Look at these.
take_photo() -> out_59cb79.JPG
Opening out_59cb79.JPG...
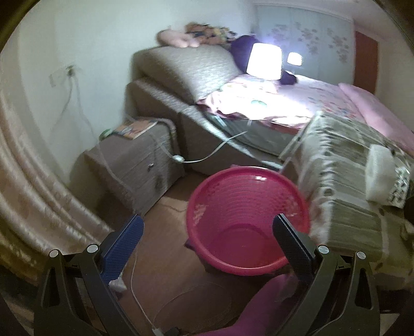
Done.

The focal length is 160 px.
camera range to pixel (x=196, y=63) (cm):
88.8
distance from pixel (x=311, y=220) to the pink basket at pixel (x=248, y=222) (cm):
21.0
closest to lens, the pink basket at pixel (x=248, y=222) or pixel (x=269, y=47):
pink basket at pixel (x=248, y=222)
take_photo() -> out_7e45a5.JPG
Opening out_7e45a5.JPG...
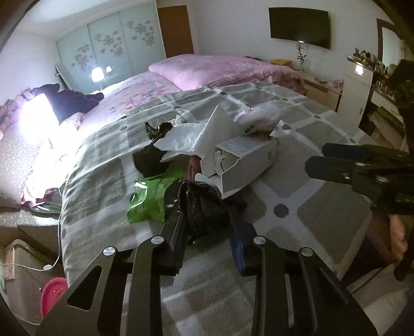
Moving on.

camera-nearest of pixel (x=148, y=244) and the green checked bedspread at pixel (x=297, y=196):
pixel (x=148, y=244)
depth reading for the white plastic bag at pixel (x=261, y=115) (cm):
15.9
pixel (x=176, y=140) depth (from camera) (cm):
16.9
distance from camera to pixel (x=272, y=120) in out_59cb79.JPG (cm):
70.4
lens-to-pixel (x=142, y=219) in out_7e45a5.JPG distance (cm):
15.1
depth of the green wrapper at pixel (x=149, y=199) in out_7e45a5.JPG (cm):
14.5
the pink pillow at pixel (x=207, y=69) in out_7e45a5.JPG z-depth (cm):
75.5
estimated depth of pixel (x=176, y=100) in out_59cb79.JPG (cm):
84.9
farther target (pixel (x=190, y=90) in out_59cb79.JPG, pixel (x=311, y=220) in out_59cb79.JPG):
pixel (x=190, y=90) in out_59cb79.JPG
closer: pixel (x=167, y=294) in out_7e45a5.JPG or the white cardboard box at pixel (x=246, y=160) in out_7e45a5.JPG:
pixel (x=167, y=294) in out_7e45a5.JPG
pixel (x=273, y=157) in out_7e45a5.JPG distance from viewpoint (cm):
17.9
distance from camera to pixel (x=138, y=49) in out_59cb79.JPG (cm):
78.4
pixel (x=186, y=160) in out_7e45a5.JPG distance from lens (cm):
18.5
